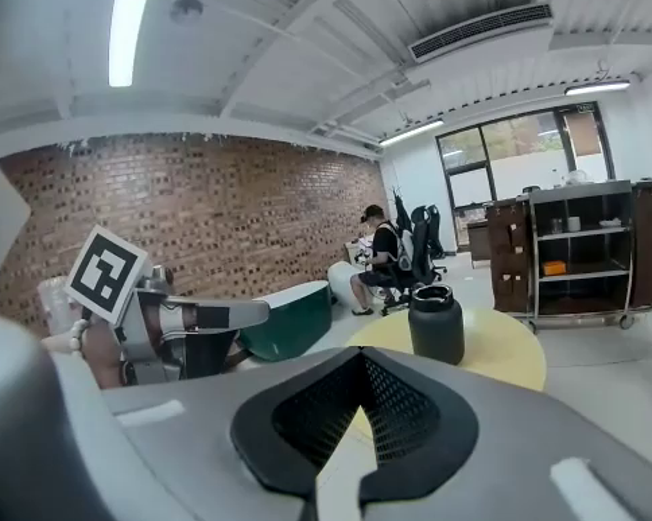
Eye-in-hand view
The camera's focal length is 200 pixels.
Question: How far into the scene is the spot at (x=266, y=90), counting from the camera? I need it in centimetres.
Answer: 207.7 centimetres from the camera.

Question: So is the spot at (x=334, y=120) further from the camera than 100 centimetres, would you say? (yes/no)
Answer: Yes.

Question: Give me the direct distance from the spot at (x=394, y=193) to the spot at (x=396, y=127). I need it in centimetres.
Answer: It's about 144.7 centimetres.

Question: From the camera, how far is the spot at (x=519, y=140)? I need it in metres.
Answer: 2.464 metres or so.

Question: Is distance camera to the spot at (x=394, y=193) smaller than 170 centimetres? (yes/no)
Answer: No.

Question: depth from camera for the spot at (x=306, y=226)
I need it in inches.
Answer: Somewhere near 114.9 inches.

